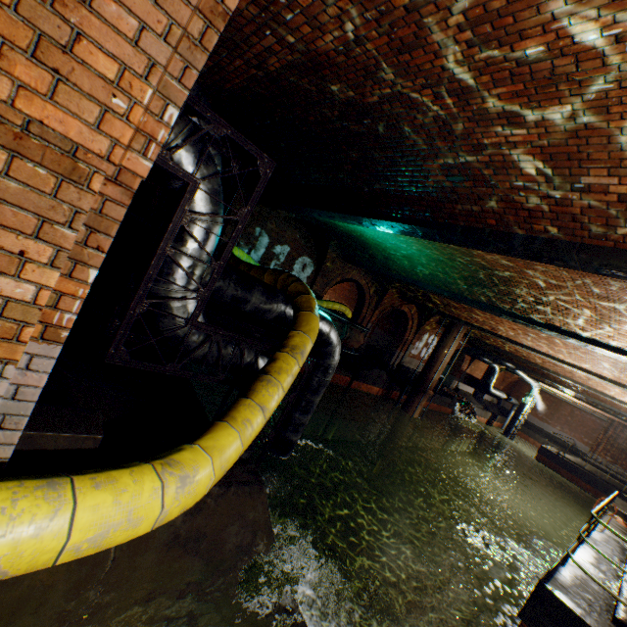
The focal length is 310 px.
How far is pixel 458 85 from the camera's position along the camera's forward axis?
300cm

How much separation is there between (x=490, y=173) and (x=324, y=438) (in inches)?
605

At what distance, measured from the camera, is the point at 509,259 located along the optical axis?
6.02 metres

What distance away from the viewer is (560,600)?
4.77m

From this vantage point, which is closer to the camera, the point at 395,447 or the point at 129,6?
the point at 129,6

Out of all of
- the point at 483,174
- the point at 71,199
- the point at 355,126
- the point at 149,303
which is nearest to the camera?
the point at 71,199

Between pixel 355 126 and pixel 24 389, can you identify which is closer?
pixel 24 389

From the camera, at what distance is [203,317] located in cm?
384

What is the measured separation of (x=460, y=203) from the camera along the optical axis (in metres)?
4.63

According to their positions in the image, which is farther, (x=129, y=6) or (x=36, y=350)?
(x=36, y=350)

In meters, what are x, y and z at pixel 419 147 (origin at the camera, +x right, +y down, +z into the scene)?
(1.41, -2.21, 4.17)

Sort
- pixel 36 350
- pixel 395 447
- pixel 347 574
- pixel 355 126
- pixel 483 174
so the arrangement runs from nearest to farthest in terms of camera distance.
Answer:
pixel 36 350, pixel 483 174, pixel 355 126, pixel 347 574, pixel 395 447

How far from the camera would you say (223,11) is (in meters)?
1.43

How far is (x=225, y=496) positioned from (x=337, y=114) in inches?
196

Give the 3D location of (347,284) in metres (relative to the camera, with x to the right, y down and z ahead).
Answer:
(2.89, -2.47, 26.81)

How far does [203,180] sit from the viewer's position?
3.15 metres

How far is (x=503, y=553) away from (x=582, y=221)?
1985 centimetres

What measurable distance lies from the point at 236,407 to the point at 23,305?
81.8 inches

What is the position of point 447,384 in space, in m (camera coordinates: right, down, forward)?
(12.12, 6.44, 28.41)

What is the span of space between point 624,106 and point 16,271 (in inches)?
160

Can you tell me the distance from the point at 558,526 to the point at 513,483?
6.66 m

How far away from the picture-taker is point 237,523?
2.97 meters

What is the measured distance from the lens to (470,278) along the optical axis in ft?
28.2
